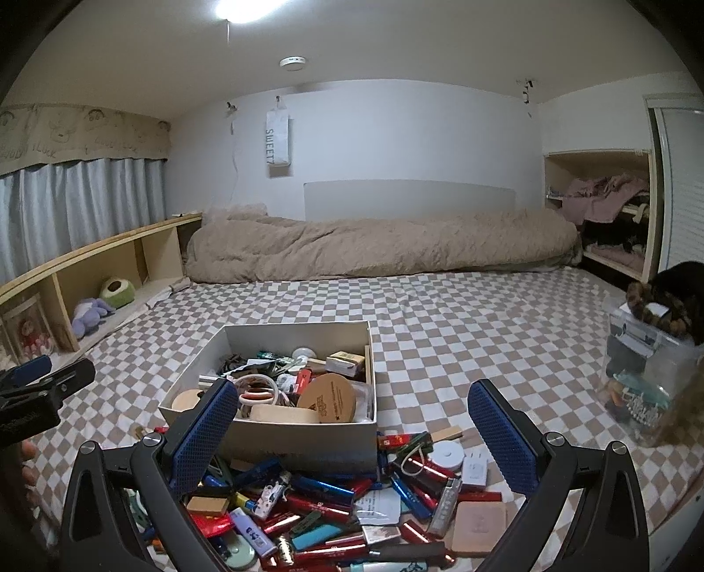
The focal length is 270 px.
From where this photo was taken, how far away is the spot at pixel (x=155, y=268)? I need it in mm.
1093 millimeters

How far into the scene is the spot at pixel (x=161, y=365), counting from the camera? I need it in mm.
549 millimeters

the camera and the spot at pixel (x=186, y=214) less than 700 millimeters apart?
nope

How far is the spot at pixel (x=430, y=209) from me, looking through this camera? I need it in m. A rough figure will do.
1.33 meters

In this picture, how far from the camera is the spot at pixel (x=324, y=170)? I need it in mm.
1264 millimeters

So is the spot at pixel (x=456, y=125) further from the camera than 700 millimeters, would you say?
yep

